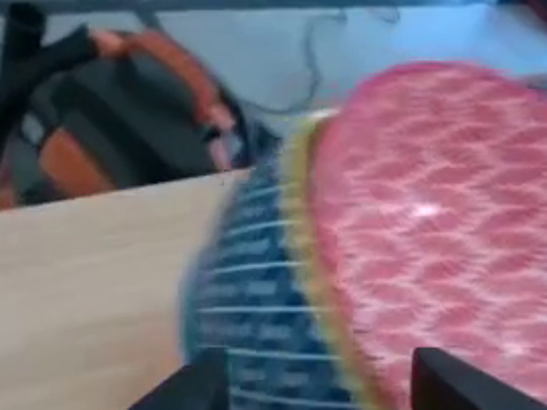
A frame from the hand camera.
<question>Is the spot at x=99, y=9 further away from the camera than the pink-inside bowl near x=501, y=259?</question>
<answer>yes</answer>
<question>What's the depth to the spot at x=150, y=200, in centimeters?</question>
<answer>25.2</answer>
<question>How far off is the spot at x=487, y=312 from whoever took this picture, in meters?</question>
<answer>0.145</answer>
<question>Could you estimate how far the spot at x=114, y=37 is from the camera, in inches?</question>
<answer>39.0</answer>
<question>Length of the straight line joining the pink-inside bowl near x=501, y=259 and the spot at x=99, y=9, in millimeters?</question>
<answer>2111</answer>
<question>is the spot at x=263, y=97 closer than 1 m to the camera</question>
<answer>no</answer>
